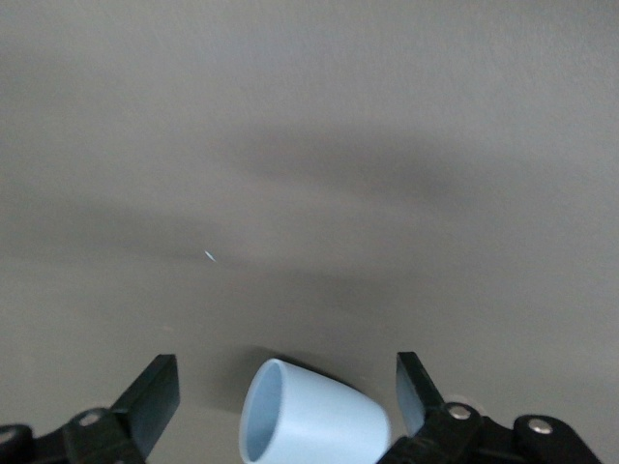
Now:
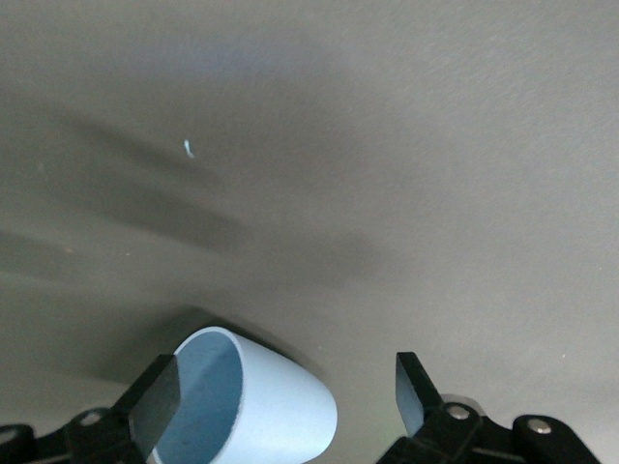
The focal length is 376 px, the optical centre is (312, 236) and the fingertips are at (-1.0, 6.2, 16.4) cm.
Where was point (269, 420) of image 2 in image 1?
[309, 426]
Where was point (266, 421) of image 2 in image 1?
[306, 427]
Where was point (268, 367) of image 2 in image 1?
[307, 387]
